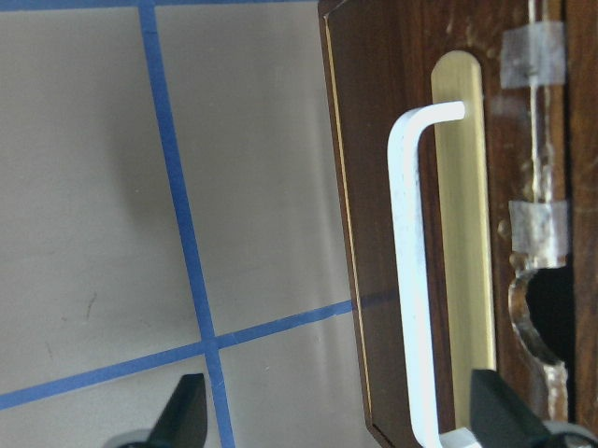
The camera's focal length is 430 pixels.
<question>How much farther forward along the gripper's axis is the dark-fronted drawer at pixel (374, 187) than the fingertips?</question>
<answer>About 0.136 m.</answer>
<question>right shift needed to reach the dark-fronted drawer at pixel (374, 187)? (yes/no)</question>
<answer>Yes.</answer>
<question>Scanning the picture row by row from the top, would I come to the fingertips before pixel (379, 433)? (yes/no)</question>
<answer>Yes.</answer>
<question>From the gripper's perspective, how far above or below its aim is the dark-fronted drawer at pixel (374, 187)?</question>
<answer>0.068 m up.</answer>
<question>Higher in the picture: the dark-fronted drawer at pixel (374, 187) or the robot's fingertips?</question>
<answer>The dark-fronted drawer at pixel (374, 187).</answer>
